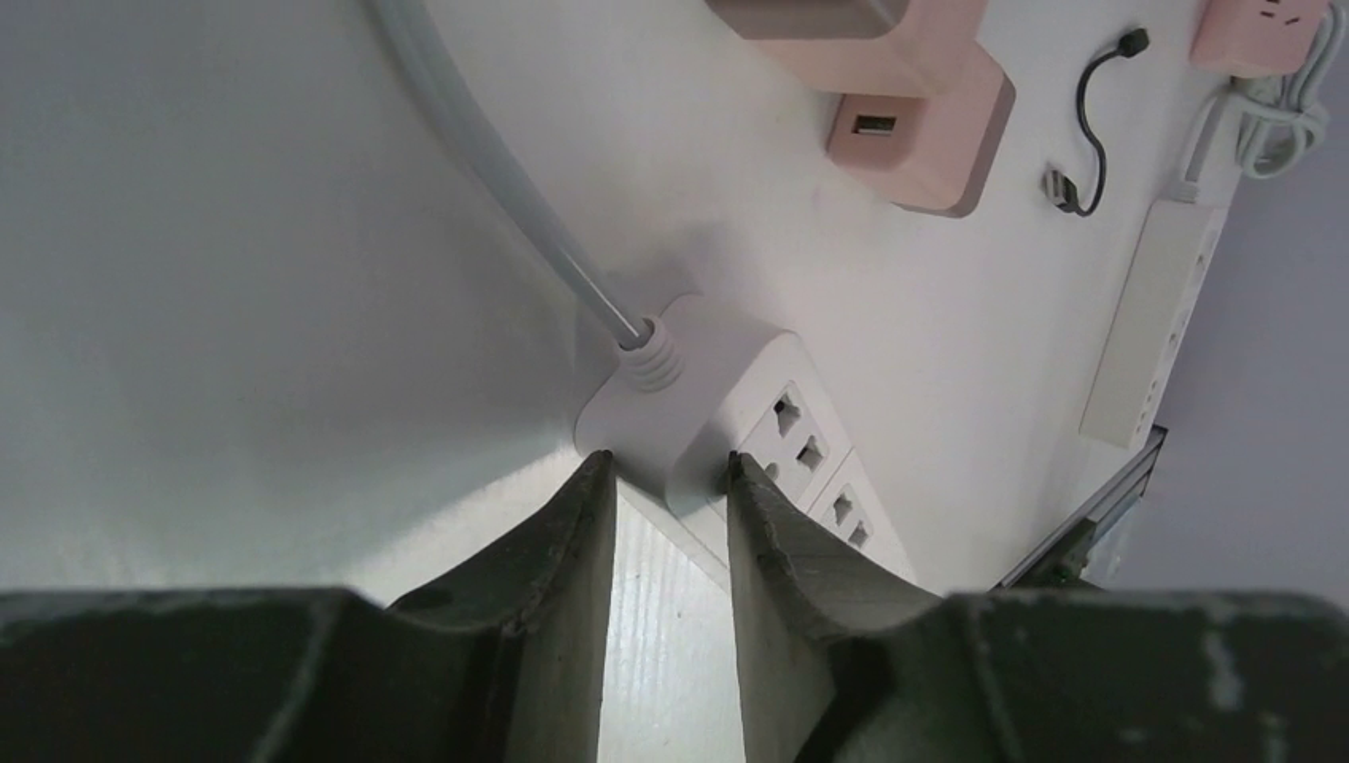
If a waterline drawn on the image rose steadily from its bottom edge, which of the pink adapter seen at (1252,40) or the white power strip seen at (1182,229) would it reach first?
the white power strip
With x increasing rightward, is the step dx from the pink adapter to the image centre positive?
no
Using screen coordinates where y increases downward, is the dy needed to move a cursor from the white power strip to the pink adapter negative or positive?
negative
